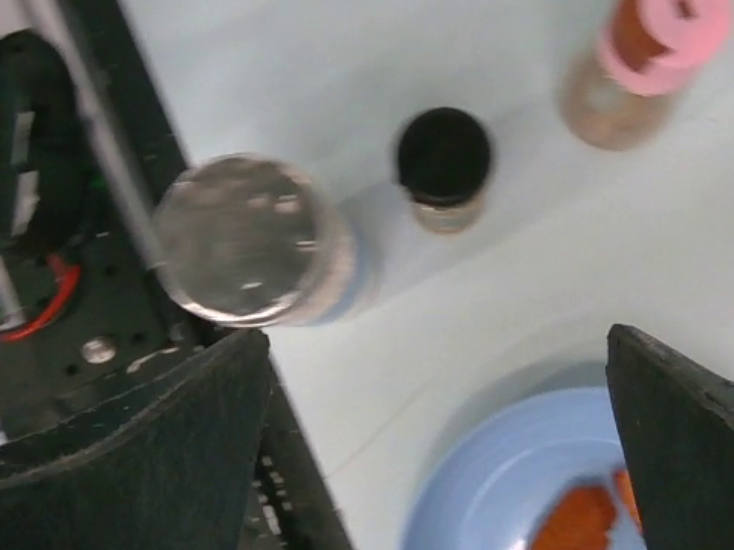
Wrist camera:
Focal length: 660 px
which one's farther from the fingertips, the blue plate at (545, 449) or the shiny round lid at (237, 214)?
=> The blue plate
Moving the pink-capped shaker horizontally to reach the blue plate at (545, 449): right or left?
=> Left
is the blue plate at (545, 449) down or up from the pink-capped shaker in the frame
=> Down
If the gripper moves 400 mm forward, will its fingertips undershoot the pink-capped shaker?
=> No
